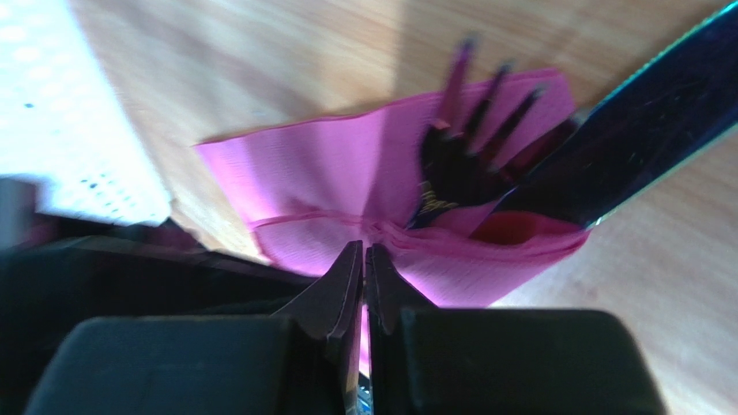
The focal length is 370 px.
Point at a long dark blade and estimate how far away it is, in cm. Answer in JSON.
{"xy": [640, 129], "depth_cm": 7.0}
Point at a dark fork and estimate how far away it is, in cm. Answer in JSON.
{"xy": [459, 147], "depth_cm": 10.0}
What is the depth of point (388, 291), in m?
0.09
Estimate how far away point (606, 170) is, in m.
0.08
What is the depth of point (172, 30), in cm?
15.5
